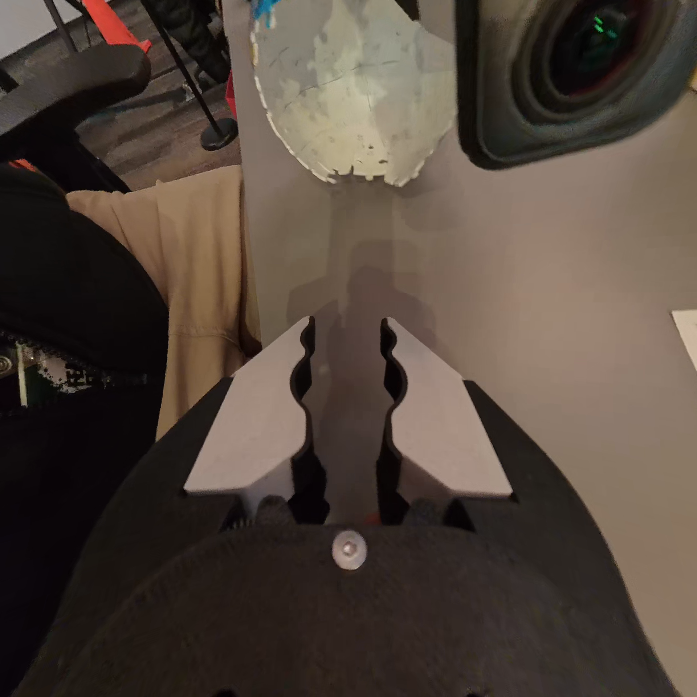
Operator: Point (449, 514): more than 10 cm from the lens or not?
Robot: No
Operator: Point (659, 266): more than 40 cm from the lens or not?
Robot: No
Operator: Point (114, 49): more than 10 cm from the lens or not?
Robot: Yes
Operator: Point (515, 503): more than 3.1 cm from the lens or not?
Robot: Yes
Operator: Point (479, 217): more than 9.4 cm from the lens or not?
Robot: Yes
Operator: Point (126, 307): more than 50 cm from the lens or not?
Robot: No
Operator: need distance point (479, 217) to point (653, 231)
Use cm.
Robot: 10 cm
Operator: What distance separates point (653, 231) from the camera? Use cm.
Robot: 17 cm
